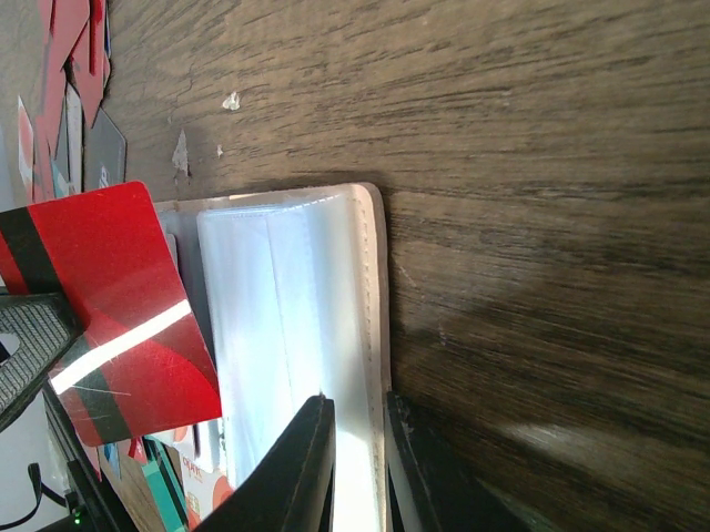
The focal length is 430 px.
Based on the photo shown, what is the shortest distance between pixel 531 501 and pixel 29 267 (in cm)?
15.0

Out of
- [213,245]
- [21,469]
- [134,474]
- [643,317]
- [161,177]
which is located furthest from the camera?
[21,469]

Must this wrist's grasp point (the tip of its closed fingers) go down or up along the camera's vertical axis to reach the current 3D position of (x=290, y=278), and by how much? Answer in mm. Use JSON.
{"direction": "up", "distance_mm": 31}

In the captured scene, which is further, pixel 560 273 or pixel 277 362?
pixel 277 362

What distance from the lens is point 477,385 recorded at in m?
0.08

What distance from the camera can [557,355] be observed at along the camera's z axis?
0.229 ft

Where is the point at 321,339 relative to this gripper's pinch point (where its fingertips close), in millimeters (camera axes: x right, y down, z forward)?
(-9, -17, 5)

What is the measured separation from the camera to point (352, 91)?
0.09m

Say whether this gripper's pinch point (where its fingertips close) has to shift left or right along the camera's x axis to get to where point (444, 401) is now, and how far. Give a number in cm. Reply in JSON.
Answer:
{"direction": "right", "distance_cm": 1.7}

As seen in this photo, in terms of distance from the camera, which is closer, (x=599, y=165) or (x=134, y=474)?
(x=599, y=165)

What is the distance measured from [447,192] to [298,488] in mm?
55

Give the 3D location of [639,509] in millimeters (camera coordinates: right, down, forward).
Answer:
(43, 37, 64)

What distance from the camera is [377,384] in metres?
0.09

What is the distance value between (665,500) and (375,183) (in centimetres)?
7.2

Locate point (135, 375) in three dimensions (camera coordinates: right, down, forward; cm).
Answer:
(-7.3, 3.7, 14.4)

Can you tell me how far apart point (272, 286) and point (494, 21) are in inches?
2.91

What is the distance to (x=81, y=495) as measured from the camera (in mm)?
420

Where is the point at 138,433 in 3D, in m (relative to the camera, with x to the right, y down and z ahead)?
(-0.076, 0.060, 0.152)

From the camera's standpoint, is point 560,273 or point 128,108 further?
point 128,108

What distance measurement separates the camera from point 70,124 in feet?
0.87

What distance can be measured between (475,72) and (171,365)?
0.13 metres

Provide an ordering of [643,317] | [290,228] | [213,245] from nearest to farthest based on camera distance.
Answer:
[643,317] → [290,228] → [213,245]

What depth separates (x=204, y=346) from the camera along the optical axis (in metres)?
0.14

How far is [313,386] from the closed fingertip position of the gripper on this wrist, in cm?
1.6

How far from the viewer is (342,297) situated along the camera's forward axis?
0.09 meters

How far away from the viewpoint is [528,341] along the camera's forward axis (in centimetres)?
7.3

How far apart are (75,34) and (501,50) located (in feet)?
0.79
